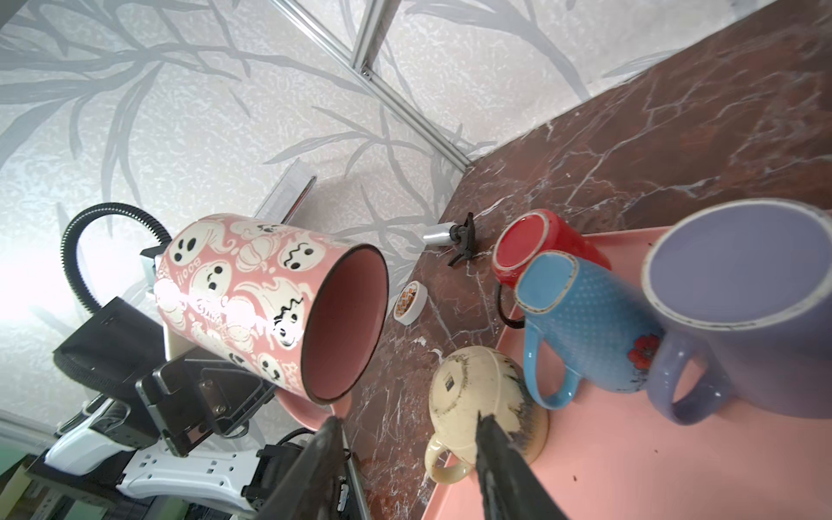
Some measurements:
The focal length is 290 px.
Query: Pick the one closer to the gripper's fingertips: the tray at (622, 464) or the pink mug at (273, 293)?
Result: The pink mug
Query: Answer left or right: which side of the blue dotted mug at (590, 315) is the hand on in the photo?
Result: Left
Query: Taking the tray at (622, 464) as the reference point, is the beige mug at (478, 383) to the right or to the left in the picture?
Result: Left
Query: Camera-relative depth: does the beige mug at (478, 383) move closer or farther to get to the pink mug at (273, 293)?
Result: Closer
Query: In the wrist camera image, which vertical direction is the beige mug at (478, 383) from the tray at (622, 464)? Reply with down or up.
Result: Up
